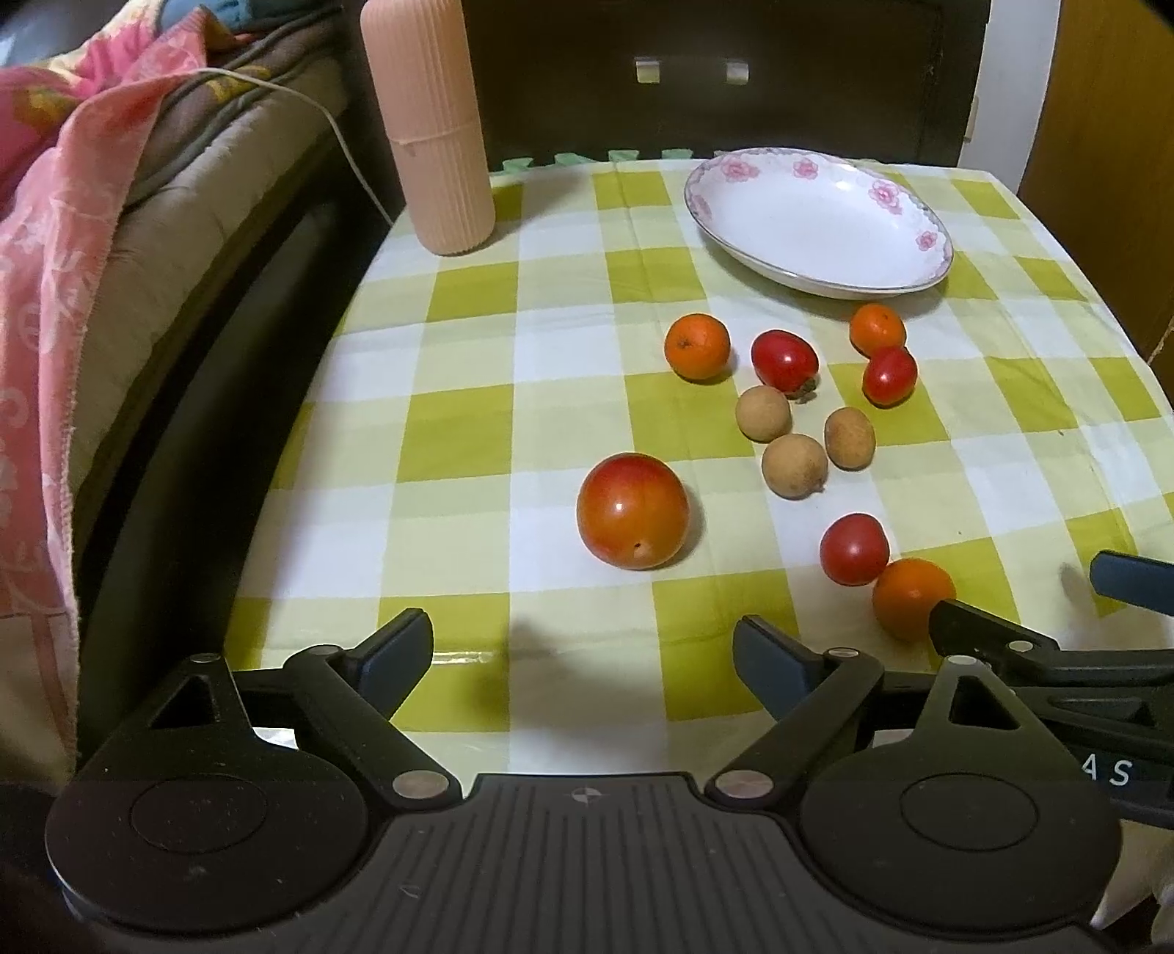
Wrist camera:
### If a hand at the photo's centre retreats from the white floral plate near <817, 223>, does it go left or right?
Left

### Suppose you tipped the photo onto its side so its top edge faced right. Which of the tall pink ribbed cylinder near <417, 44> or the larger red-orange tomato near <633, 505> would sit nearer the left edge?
The larger red-orange tomato

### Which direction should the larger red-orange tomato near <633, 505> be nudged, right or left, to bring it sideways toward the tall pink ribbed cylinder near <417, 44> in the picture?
Left

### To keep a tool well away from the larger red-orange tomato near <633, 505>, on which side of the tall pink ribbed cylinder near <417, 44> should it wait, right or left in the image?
Left

